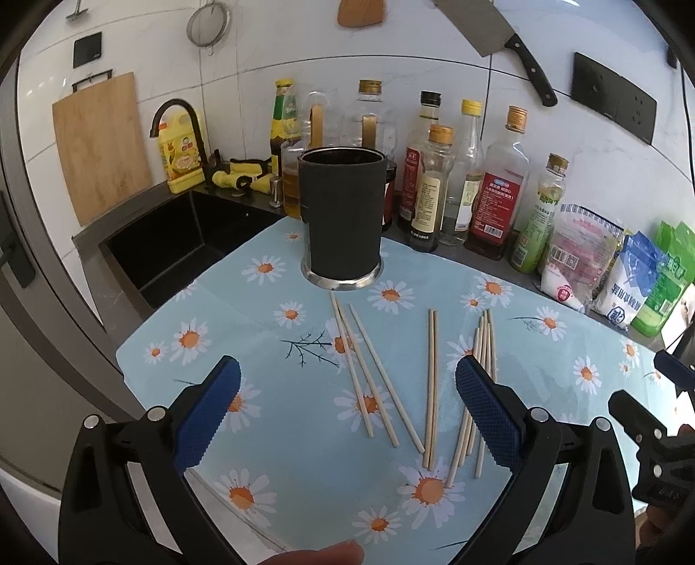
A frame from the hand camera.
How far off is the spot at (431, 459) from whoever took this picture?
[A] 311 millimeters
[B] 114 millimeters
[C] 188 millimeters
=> C
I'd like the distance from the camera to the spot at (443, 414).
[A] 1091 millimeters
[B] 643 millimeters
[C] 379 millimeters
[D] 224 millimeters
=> D
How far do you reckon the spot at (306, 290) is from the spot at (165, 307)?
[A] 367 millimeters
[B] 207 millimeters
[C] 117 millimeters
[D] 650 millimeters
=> B
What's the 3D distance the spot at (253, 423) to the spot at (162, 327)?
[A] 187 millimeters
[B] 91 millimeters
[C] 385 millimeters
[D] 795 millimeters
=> A
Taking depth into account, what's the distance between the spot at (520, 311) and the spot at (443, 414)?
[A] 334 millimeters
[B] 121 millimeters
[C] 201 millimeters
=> C
